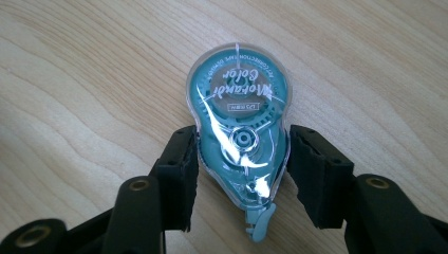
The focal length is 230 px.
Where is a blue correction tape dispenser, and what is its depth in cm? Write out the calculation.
Location: (238, 92)
Edge pixels: (238, 43), (238, 205)
Span in the image = 205 - 43 = 162 px
Actual span ≈ 6.3 cm
Distance = focal length × actual span / span in the image = 230 × 6.3 / 162 = 8.9 cm
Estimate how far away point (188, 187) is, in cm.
7.5
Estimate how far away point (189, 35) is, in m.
0.14
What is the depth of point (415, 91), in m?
0.12
